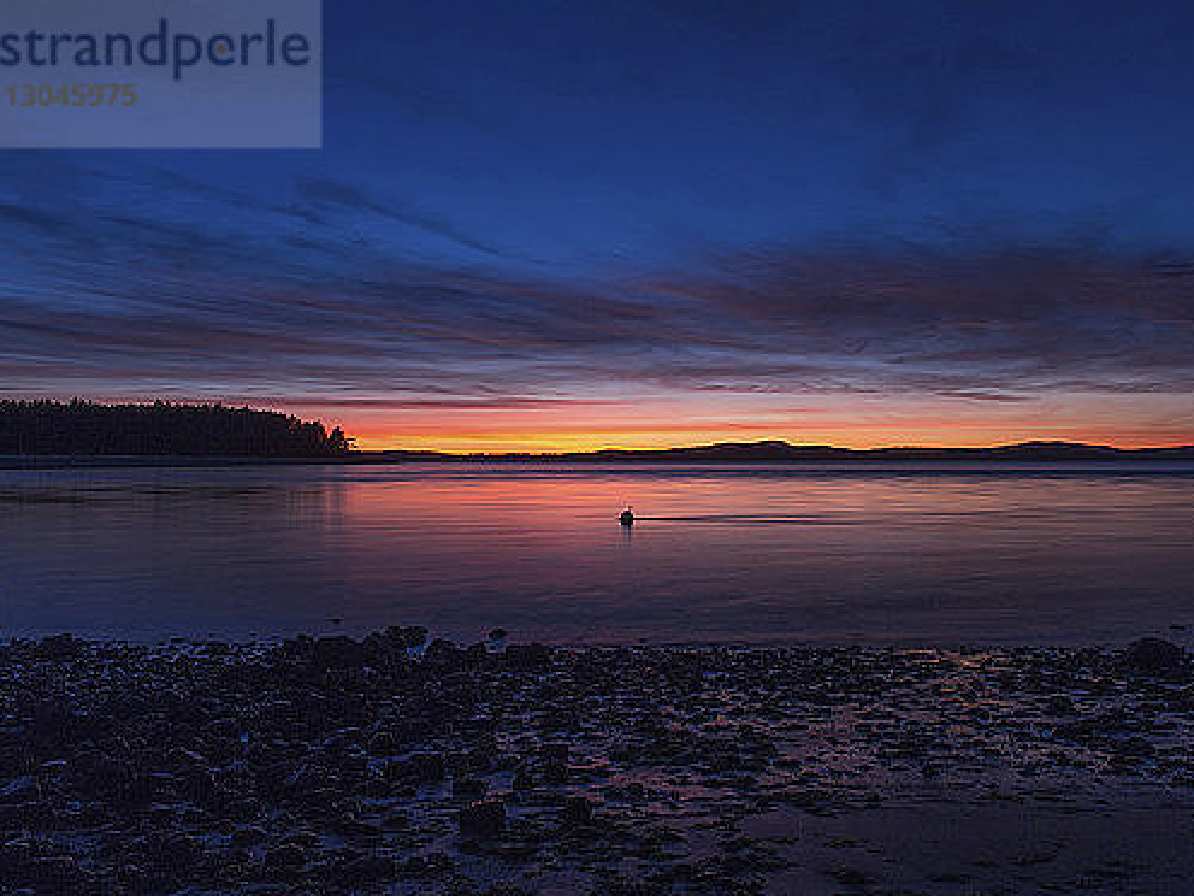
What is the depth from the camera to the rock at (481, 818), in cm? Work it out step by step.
Edge pixels: (457, 818), (506, 818)
Physical span parallel to the image plane ≈ 32.0 cm
Apparent span = 506 − 457 = 49 px
Focal length ≈ 890 px
Depth = focal length × physical span / apparent span = 890 × 32.0 / 49 = 581.2 cm
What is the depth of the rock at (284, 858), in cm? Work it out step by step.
Edge pixels: (266, 858), (308, 858)
Physical span parallel to the image plane ≈ 25.3 cm
Apparent span = 308 − 266 = 42 px
Depth = focal length × physical span / apparent span = 890 × 25.3 / 42 = 536.1 cm
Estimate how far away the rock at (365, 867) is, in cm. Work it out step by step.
Edge pixels: (343, 872), (394, 865)
Physical span parallel to the image plane ≈ 30.2 cm
Apparent span = √((394 − 343)² + (872 − 865)²) = 51 px
Depth = focal length × physical span / apparent span = 890 × 30.2 / 51 = 527.0 cm
